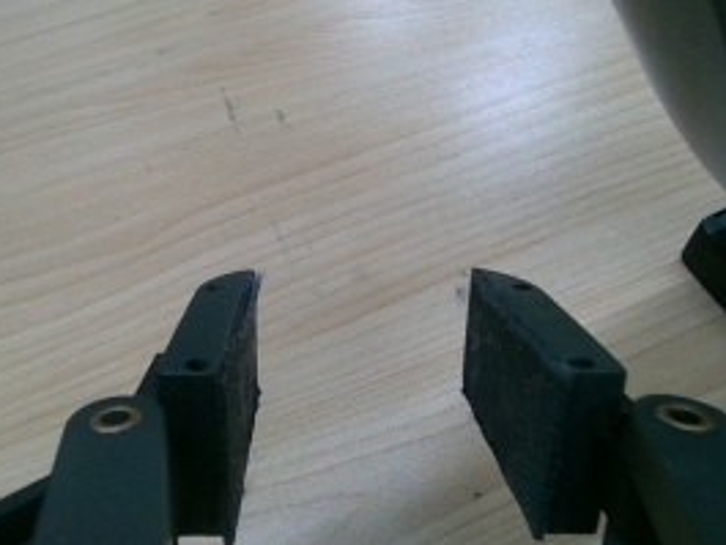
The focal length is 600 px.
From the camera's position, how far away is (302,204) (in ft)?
0.759

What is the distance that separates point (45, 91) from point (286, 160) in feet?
0.506

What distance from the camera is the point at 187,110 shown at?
0.915 feet

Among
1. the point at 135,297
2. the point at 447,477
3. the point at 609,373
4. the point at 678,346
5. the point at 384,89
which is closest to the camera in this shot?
the point at 609,373

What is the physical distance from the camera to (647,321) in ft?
0.612

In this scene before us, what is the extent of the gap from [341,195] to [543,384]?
16.2 cm

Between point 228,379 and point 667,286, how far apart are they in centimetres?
16.1

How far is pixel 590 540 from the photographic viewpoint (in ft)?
0.485

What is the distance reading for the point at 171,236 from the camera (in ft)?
0.739

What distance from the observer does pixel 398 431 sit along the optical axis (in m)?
0.169

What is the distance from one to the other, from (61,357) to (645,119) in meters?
0.237

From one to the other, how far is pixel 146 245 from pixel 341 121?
10.0 cm

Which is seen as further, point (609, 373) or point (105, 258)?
point (105, 258)

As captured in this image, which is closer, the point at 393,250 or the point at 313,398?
the point at 313,398

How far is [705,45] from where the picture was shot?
0.076 metres

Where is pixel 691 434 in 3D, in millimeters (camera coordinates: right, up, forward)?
(37, -18, 70)

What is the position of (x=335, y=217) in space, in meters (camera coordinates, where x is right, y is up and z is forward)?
(-0.011, 0.021, 0.225)

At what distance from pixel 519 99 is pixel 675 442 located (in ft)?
0.710

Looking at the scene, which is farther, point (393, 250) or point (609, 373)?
point (393, 250)

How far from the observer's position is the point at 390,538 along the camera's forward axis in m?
0.151

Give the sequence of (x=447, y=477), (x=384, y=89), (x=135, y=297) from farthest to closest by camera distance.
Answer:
(x=384, y=89), (x=135, y=297), (x=447, y=477)

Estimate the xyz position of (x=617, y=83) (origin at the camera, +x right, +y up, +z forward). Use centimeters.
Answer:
(10.6, 7.9, 26.3)

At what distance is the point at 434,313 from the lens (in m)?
0.194
